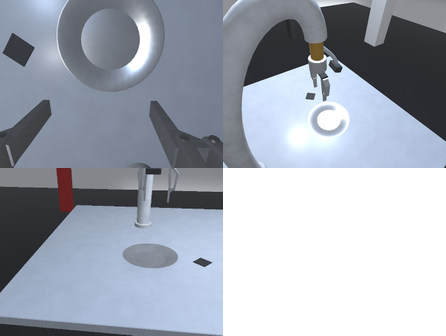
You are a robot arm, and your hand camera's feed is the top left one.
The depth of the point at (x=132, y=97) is 369 mm.
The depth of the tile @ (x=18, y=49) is 332 mm.
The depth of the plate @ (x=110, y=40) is 324 mm.
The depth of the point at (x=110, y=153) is 423 mm.
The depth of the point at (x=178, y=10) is 308 mm.
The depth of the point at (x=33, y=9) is 309 mm.
